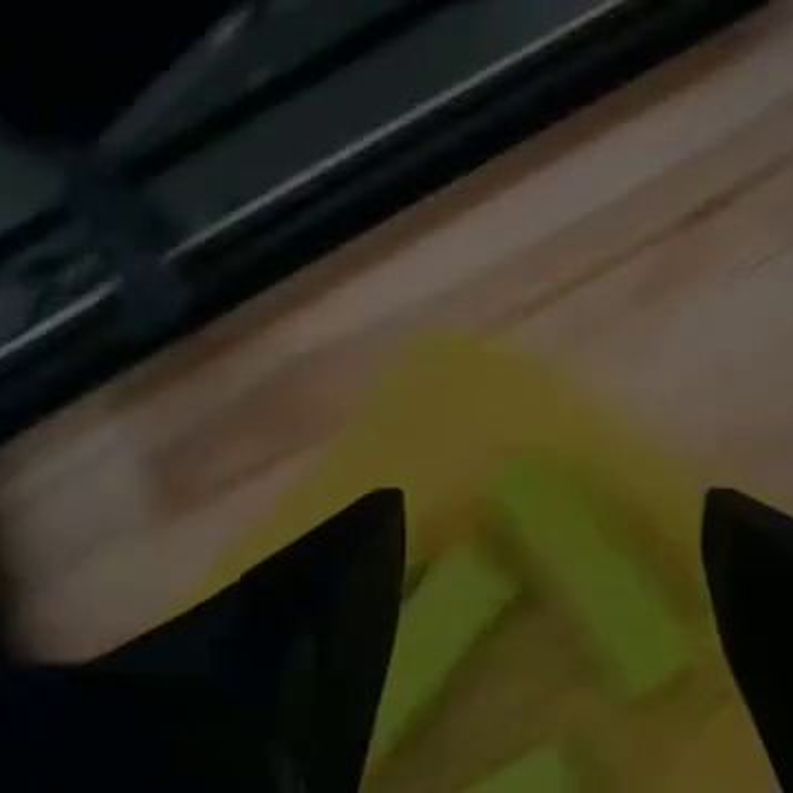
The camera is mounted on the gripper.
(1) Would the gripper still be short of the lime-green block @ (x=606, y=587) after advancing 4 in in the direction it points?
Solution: no
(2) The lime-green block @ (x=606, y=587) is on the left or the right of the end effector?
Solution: right
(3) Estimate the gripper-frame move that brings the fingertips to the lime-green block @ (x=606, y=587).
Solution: right by 0.9 in, down by 2.5 in and forward by 3.0 in
